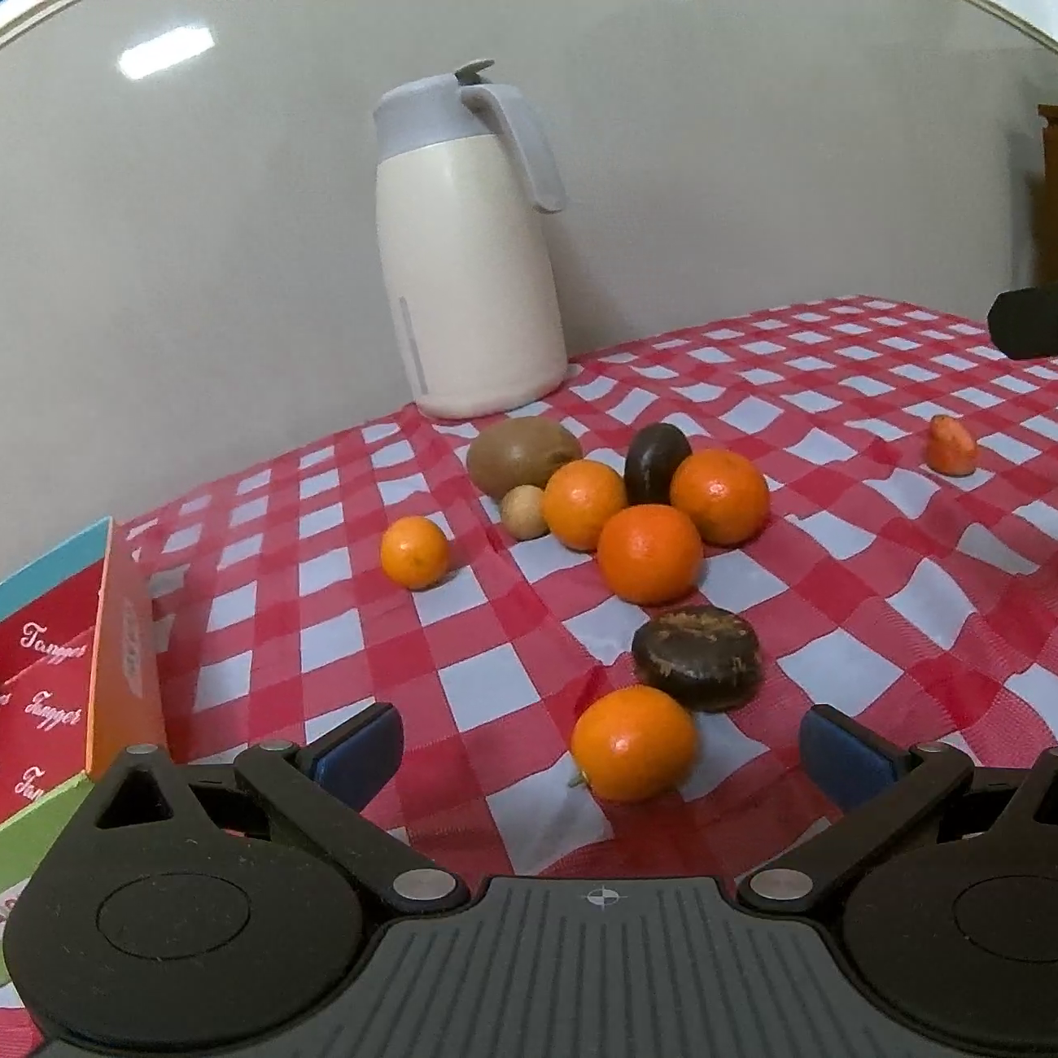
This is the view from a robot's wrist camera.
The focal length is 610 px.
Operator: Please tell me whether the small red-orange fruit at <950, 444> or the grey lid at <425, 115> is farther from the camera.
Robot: The grey lid
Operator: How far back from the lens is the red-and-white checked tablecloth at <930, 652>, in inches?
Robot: 7.1 in
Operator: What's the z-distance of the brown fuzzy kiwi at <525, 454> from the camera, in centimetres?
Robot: 28.3 cm
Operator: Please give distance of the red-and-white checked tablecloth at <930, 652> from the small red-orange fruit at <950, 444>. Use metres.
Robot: 0.141 m
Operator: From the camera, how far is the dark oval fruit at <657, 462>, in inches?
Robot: 10.1 in
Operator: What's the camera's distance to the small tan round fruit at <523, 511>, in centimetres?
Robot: 26.8 cm
